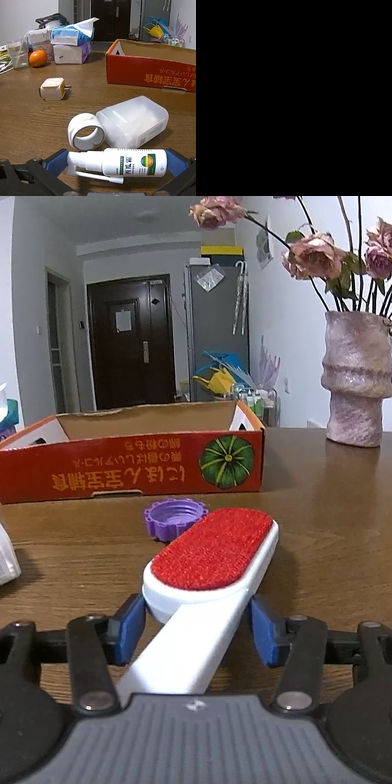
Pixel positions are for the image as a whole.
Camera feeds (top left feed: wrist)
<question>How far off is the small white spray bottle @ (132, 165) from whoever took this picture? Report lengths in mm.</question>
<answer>Somewhere near 121 mm.</answer>
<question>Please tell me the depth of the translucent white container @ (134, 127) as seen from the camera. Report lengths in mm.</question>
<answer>The camera is 177 mm from the translucent white container @ (134, 127).</answer>
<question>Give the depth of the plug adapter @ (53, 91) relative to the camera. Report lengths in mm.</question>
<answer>Around 300 mm.</answer>
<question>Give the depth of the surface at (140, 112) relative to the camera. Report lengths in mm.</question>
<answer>Depth: 199 mm.</answer>
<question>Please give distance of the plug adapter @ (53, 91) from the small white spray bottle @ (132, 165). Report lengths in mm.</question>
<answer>It comes to 225 mm.</answer>
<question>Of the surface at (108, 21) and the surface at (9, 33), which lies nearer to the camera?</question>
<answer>The surface at (9, 33) is closer to the camera.</answer>
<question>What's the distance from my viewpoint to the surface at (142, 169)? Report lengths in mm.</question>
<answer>119 mm.</answer>
